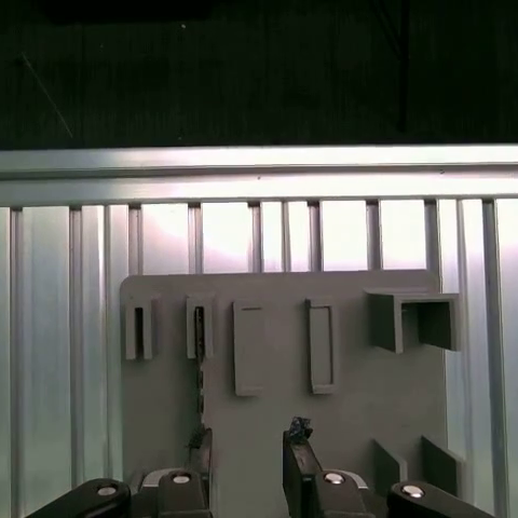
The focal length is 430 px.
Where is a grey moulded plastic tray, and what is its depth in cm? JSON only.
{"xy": [339, 350], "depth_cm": 27.4}
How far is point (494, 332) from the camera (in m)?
0.283
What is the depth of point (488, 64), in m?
1.127
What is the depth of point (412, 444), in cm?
27.3
